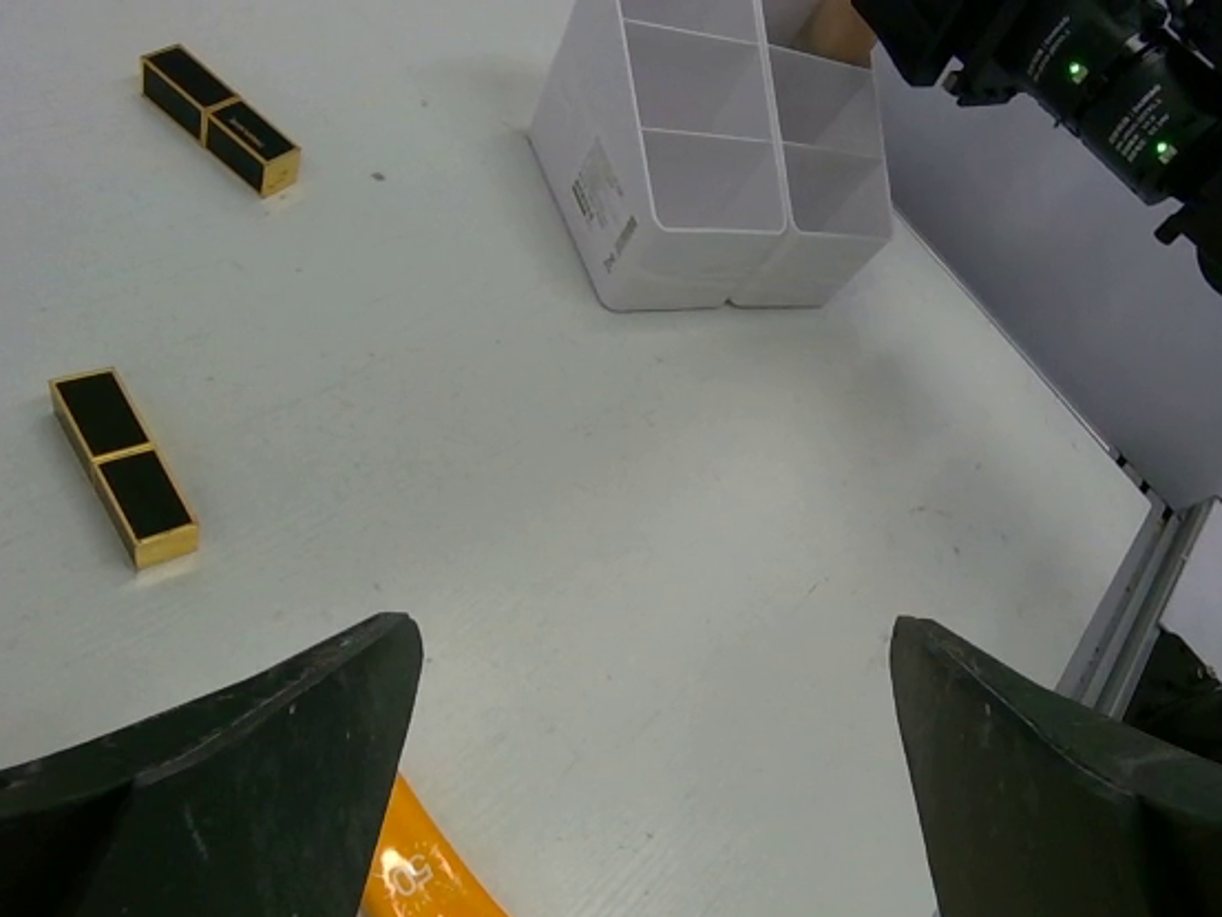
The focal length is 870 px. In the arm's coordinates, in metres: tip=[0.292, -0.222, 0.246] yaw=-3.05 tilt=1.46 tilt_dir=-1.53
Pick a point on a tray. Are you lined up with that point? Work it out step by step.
Tray: at (708, 144)
Going straight down, the gripper lands at: (393, 864)
Gap right in the image ~ 0.083 m
Gap up in the image ~ 0.368 m
Image right, in the arm's axes = (cos(yaw), sin(yaw)) = (cos(-3.05), sin(-3.05)) = (-0.996, -0.091)
Image up, in the arm's axes = (-sin(yaw), cos(yaw)) = (0.091, -0.996)
Move = gap right * image right + gap up * image up = 0.083 * (-0.996, -0.091) + 0.368 * (0.091, -0.996) = (-0.049, -0.374) m
New position = tip + move = (0.292, -0.222) + (-0.049, -0.374) = (0.243, -0.596) m
Distance to move = sqrt((-0.049)**2 + (-0.374)**2) = 0.377 m
Lined up (within 0.02 m)? 0.377 >= 0.02, so no
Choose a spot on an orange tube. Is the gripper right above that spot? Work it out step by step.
Orange tube: at (432, 907)
Going straight down, the gripper lands at: (393, 864)
Gap right in the image ~ 0.016 m
Gap up in the image ~ -0.013 m
Image right, in the arm's axes = (cos(yaw), sin(yaw)) = (cos(-3.05), sin(-3.05)) = (-0.996, -0.091)
Image up, in the arm's axes = (-sin(yaw), cos(yaw)) = (0.091, -0.996)
Move = gap right * image right + gap up * image up = 0.016 * (-0.996, -0.091) + (-0.013) * (0.091, -0.996) = (-0.017, 0.011) m
New position = tip + move = (0.292, -0.222) + (-0.017, 0.011) = (0.275, -0.211) m
Distance to move = sqrt((-0.017)**2 + 0.011**2) = 0.02025 m
Lined up (within 0.02 m)? 0.02025 >= 0.02, so no
